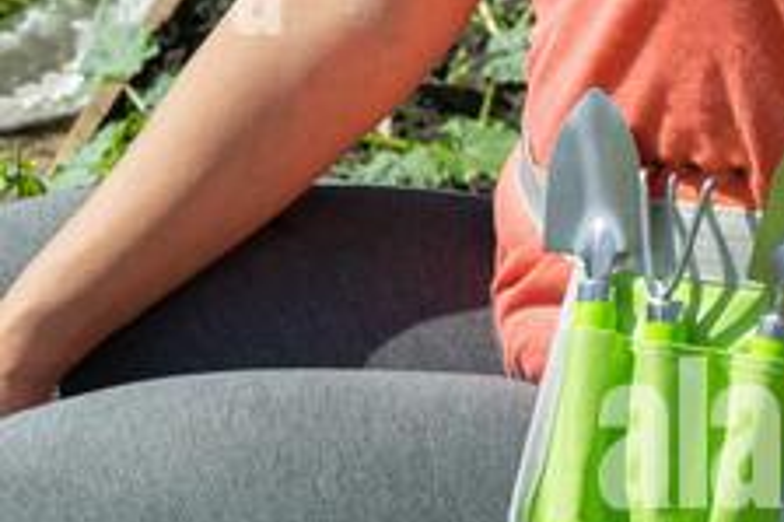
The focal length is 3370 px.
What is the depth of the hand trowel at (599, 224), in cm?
263.3
